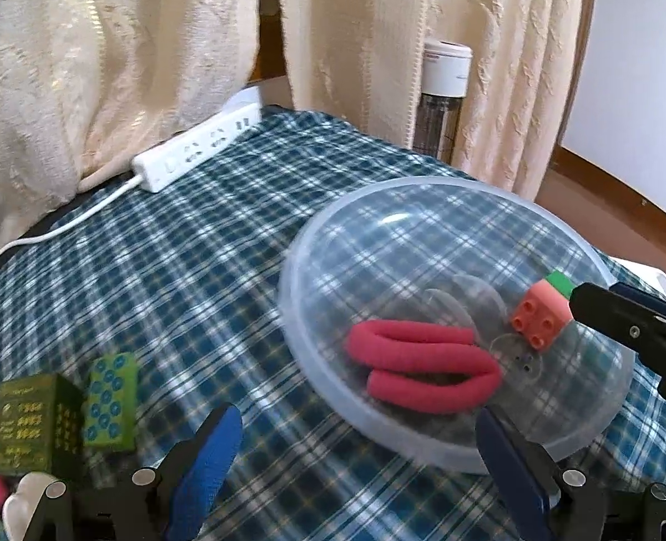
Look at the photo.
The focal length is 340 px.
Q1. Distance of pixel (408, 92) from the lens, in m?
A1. 0.483 m

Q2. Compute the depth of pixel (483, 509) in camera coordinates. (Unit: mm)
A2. 121 mm

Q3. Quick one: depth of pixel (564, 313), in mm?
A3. 165 mm

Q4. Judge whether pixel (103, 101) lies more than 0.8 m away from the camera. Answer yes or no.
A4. No

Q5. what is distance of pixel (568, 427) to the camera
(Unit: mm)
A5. 145 mm

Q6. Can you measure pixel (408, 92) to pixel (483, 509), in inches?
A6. 21.2 in

